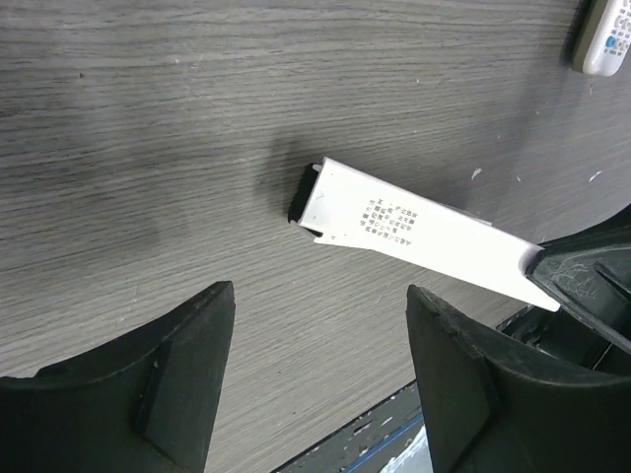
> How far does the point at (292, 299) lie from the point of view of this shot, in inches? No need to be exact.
9 in
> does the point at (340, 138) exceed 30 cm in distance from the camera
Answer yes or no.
no
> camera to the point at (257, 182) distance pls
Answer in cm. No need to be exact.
17 cm
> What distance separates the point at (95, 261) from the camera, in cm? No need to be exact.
15 cm
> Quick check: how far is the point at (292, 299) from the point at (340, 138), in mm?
85 mm
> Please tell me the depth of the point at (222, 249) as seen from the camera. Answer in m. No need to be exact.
0.18 m
